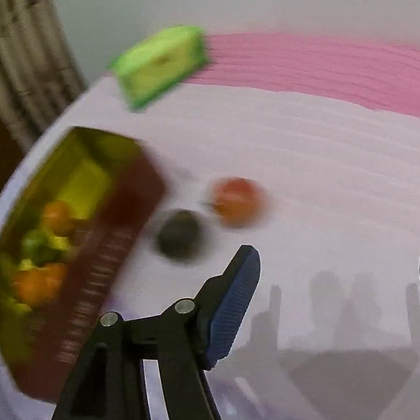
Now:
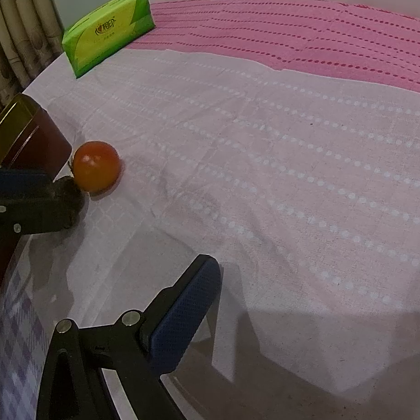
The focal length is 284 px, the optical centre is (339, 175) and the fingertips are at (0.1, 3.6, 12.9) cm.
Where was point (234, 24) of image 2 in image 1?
[305, 64]
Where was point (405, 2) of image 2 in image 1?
out of view
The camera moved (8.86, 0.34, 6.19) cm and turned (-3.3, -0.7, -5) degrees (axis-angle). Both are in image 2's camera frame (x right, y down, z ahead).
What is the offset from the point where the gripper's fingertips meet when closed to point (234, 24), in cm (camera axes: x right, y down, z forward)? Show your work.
Match in image 1: (305, 64)
Lens distortion: too large to triangulate
Depth by eye ≈ 25.7 cm
Right of the camera ≈ -11.2 cm
Down from the camera ≈ -16.1 cm
From the fingertips = (right, down, depth) - fingertips = (-11.2, -16.1, 25.7) - (0.1, 3.6, 12.9) = (-11.3, -19.7, 12.8) cm
Would closing now pinch that exact spot? no
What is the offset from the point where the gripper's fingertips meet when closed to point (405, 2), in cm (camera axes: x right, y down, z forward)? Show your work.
Match in image 1: out of view, so can't triangulate
Depth by eye ≈ 24.9 cm
Right of the camera ≈ 6.9 cm
Down from the camera ≈ -18.0 cm
From the fingertips = (right, down, depth) - fingertips = (6.9, -18.0, 24.9) - (0.1, 3.6, 12.9) = (6.8, -21.6, 12.0) cm
Would closing now pinch that exact spot? no
